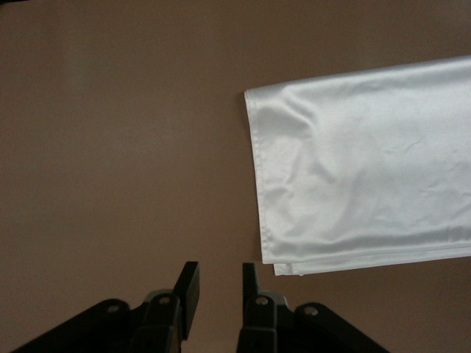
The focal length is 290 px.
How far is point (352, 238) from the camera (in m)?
0.522
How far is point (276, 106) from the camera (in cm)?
49.0
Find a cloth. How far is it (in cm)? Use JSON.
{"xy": [362, 154], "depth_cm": 50.6}
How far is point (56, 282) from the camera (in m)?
0.564
